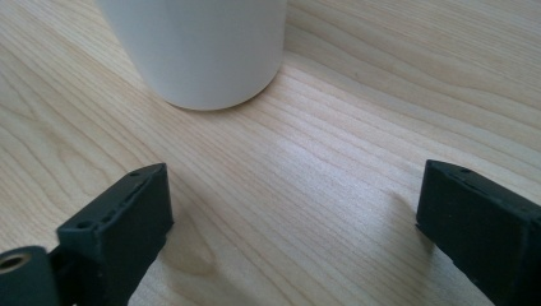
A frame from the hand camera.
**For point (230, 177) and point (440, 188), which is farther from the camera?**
point (230, 177)

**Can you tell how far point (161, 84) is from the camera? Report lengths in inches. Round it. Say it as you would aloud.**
four inches

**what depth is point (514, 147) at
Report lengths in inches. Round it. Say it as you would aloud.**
four inches

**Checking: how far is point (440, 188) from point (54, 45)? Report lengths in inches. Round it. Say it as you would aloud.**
seven inches

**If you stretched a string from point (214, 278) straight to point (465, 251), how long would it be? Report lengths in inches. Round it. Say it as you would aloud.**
three inches

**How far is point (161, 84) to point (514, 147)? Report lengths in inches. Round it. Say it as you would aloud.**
five inches

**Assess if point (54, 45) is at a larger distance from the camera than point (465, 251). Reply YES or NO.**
YES

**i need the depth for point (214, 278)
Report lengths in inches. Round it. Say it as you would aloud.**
four inches

